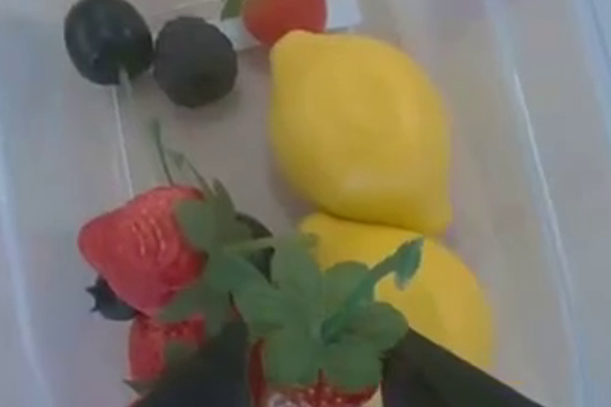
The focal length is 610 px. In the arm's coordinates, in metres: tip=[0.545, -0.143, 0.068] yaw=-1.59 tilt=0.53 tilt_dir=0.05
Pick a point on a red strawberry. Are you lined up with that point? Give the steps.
Red strawberry: pixel (308, 396)
Where the gripper would land: (315, 365)
Error right in the image ≈ -0.002 m
Error up in the image ≈ -0.005 m
Image right, in the arm's axes = (cos(yaw), sin(yaw)) = (cos(-1.59), sin(-1.59)) = (-0.019, -1.000)
Image up, in the arm's axes = (-sin(yaw), cos(yaw)) = (1.000, -0.019)
Move = error right · image right + error up · image up = -0.002 · (-0.019, -1.000) + (-0.005) · (1.000, -0.019) = (-0.005, 0.002) m
Target = tip + move = (0.545, -0.143) + (-0.005, 0.002) = (0.540, -0.141) m
Distance to move = √((-0.005)² + 0.002²) = 0.005 m
Lined up (within 0.02 m)? 0.005 < 0.02, so yes
